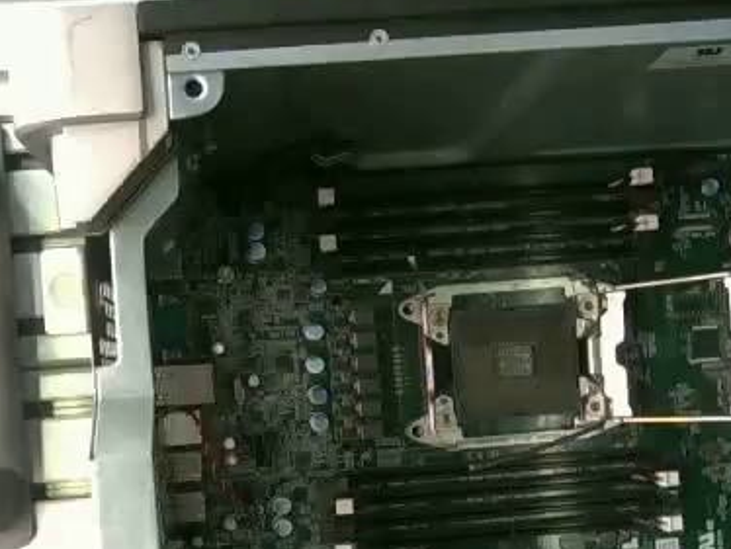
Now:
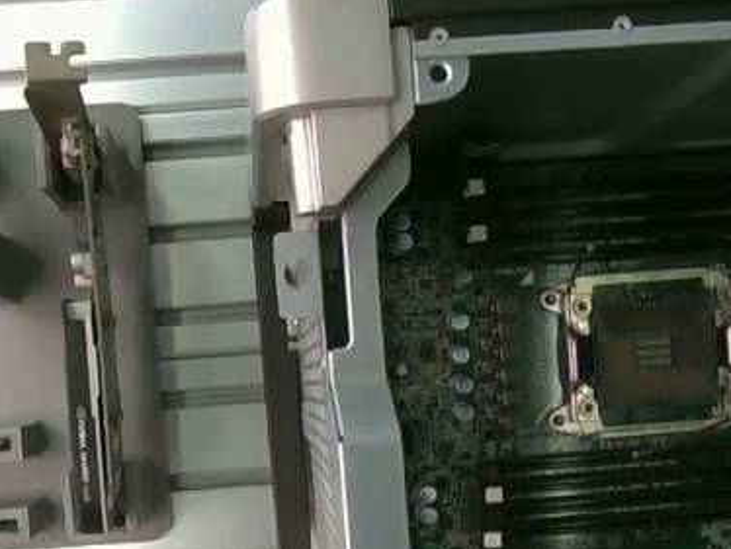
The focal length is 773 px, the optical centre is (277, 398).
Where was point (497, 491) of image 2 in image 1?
[347, 503]
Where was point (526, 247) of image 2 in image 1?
[384, 256]
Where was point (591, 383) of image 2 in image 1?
[450, 394]
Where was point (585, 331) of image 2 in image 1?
[443, 341]
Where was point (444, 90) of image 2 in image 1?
[199, 105]
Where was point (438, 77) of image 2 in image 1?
[194, 91]
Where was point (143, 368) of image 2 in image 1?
[3, 378]
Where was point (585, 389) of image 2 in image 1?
[444, 400]
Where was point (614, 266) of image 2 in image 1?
[475, 275]
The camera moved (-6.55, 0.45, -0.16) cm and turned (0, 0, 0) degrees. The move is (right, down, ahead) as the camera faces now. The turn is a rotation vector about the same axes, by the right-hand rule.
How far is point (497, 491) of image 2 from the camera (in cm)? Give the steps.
Same point in image 1: (347, 503)
Lens distortion: small
Without the rotation = (347, 503) rotated by (0, 0, 0) degrees = (347, 503)
Disparity in x = 347 − 497 = -150 px
Pixels from centre = 347 − 277 = 70 px
Depth = (focal length × move right − pixels from centre × move ahead) / disparity = (773 × (-6.55) − 70 × (-0.16)) / (-150) = (-5063.15 − (-11.2)) / (-150) = -5051.95 / (-150) = 33.7 cm
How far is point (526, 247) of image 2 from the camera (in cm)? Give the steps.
Same point in image 1: (384, 256)
Lens distortion: small
Without the rotation = (384, 256) rotated by (0, 0, 0) degrees = (384, 256)
Disparity in x = 384 − 526 = -142 px
Pixels from centre = 384 − 277 = 107 px
Depth = (focal length × move right − pixels from centre × move ahead) / disparity = (773 × (-6.55) − 107 × (-0.16)) / (-142) = (-5063.15 − (-17.12)) / (-142) = -5046.03 / (-142) = 35.5 cm
